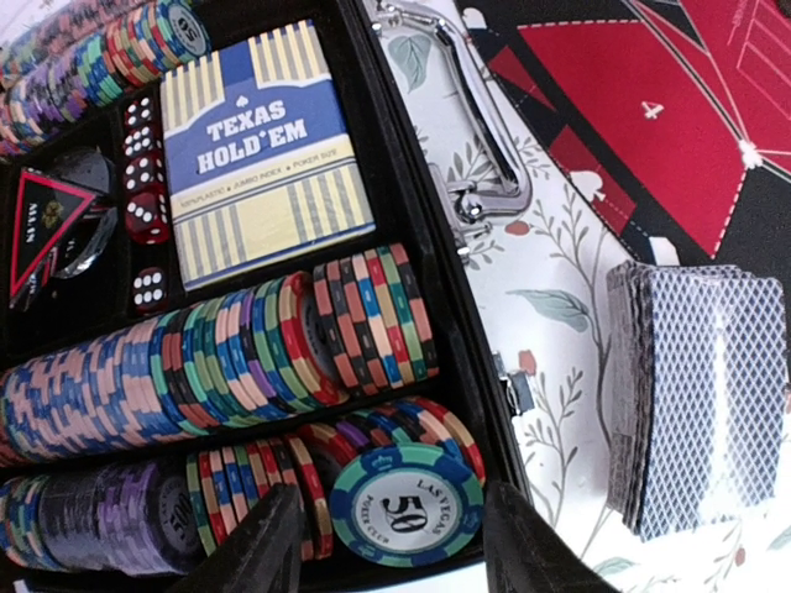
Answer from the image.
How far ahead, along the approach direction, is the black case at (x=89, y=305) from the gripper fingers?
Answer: Approx. 0.062 meters
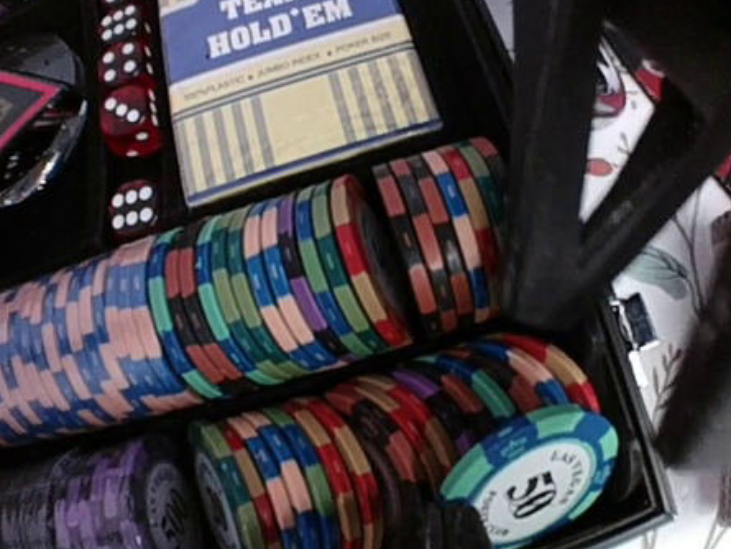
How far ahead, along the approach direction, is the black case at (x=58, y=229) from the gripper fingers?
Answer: Approx. 0.062 meters
